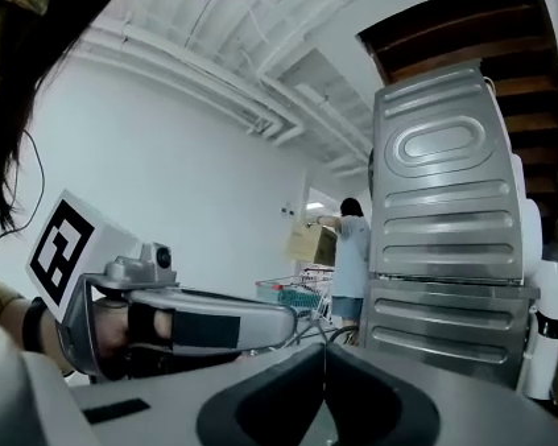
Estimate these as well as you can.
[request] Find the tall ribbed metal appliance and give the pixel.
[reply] x=450, y=234
